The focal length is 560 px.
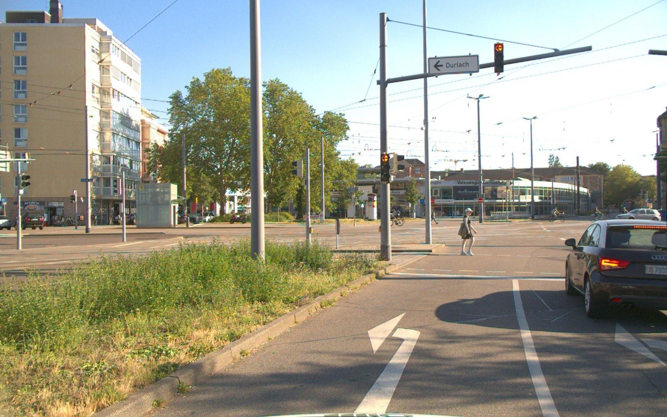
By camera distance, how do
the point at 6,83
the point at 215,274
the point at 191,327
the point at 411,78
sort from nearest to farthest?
the point at 191,327
the point at 215,274
the point at 411,78
the point at 6,83

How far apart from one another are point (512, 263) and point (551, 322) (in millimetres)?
9210

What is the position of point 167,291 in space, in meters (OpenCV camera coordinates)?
(-2.40, 1.16, 7.86)

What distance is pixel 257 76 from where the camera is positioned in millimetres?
11608

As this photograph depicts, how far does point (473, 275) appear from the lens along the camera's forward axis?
1355 centimetres

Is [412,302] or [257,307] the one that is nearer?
[257,307]

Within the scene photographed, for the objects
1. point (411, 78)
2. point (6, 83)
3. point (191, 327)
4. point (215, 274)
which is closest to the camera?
point (191, 327)

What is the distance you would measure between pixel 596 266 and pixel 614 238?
0.46 metres

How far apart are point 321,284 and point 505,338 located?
384 centimetres

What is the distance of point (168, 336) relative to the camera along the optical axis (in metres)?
6.49

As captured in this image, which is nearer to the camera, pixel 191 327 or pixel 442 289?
pixel 191 327

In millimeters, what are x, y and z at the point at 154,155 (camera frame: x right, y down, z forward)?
(-23654, -6051, 72045)

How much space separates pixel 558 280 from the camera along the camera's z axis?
12.6 meters

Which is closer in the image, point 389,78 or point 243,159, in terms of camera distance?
point 389,78

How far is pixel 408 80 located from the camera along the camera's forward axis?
679 inches

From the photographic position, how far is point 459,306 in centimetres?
907

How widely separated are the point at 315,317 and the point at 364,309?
0.91 metres

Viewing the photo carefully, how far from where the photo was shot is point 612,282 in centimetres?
785

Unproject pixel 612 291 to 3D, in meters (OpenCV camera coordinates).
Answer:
(3.83, 1.15, 7.84)

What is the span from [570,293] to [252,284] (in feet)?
20.2

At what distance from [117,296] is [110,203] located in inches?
2801

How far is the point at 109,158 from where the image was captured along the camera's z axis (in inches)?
2908

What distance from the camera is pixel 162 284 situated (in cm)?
779
